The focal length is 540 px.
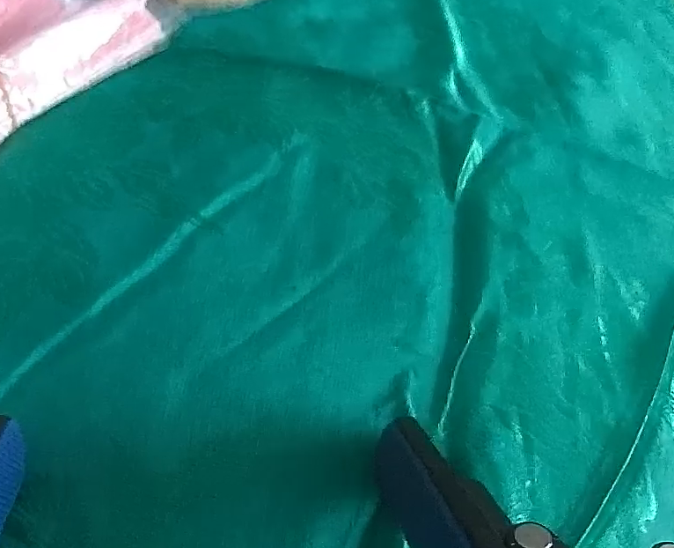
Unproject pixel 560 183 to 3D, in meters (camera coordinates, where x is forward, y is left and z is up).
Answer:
(0.196, -0.088, 0.034)

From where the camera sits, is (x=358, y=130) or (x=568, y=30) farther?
(x=568, y=30)

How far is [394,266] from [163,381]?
0.237ft

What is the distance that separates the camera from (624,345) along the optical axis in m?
0.157

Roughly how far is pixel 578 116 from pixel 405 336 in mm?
157

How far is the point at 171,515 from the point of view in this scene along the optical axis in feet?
0.344

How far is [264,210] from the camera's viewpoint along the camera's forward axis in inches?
6.27

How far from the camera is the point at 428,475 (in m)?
0.096

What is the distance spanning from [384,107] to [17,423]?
16.4cm

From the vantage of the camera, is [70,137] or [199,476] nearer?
[199,476]

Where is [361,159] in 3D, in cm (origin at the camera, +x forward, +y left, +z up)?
(18.0, -0.9, 3.8)

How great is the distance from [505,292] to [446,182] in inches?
1.75

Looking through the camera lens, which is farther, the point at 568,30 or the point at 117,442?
the point at 568,30

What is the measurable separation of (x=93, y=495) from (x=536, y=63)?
0.871 feet

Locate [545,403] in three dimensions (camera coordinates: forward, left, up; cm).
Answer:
(14.0, -5.9, -3.4)

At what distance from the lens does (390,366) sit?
0.450 ft

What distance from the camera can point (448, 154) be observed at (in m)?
0.191

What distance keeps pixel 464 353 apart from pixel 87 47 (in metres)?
0.170

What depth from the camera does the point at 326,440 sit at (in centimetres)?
12.3

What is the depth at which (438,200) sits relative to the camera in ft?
0.578

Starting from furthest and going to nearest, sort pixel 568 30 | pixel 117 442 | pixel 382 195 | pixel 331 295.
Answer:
pixel 568 30, pixel 382 195, pixel 331 295, pixel 117 442

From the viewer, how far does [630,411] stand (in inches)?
5.66

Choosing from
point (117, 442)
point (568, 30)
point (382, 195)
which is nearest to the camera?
point (117, 442)
